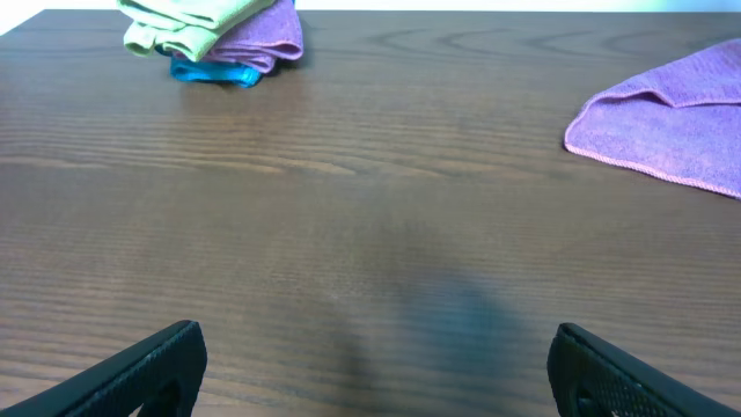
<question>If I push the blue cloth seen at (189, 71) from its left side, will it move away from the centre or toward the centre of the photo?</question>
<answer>toward the centre</answer>
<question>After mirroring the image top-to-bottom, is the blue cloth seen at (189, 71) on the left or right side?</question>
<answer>left</answer>
